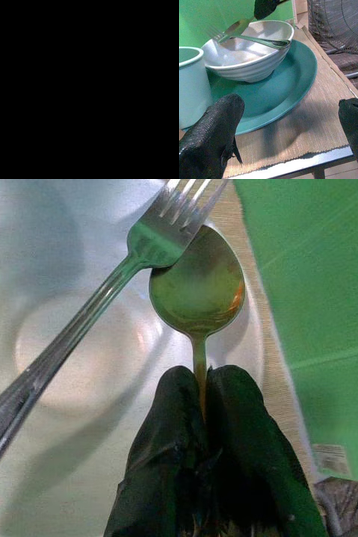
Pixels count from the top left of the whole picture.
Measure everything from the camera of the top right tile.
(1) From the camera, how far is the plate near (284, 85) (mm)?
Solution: 229
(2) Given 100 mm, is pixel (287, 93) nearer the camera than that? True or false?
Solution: False
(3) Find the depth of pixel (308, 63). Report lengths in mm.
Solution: 220
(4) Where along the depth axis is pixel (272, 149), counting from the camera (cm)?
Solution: 16.9
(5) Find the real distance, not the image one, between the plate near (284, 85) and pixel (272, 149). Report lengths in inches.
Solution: 3.8
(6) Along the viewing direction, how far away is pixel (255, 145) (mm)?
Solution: 177
